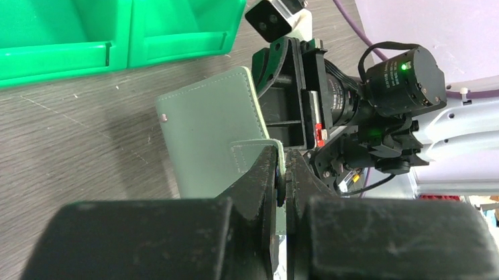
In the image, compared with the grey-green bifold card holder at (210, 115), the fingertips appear lower.
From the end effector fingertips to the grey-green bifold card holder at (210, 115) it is 2.1 inches.
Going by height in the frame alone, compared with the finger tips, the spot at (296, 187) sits lower.
